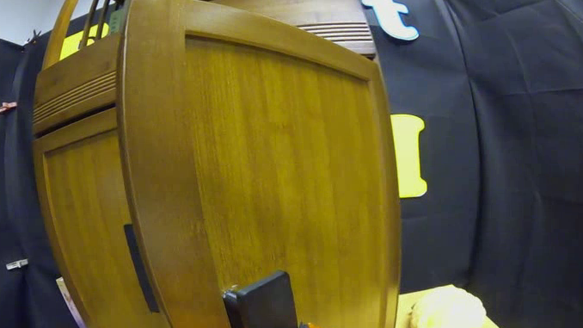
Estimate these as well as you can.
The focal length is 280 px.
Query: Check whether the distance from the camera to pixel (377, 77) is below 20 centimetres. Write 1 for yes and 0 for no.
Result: 0
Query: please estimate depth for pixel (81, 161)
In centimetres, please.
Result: 32.2 centimetres
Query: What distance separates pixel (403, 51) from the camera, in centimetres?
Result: 96.3 centimetres
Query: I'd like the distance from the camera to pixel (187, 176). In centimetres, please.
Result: 11.8 centimetres
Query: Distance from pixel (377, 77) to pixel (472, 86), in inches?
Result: 40.1 inches
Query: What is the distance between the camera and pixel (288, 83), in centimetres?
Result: 19.4 centimetres
